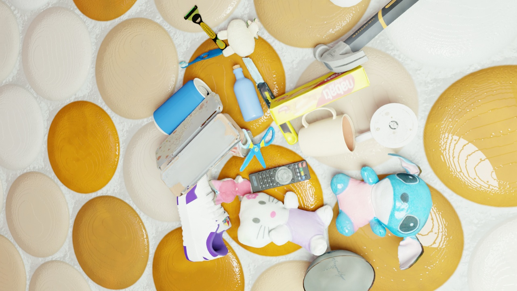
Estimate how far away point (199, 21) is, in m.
0.887
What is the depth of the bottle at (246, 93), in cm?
85.9
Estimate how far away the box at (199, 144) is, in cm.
83.1
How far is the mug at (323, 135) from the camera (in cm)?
77.9
